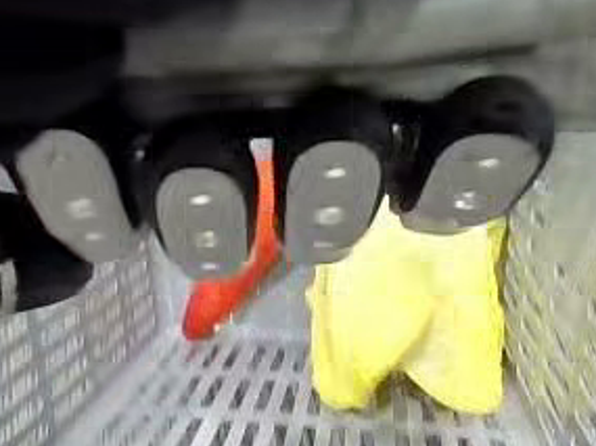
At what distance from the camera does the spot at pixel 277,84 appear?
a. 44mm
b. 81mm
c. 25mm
b. 81mm
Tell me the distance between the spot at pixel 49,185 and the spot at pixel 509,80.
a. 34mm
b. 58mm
b. 58mm
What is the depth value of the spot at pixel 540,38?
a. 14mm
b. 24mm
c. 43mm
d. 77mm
d. 77mm
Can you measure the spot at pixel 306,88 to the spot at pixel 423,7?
16mm
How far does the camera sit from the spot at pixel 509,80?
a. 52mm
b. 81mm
b. 81mm
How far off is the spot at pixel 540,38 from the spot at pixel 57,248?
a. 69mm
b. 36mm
a. 69mm
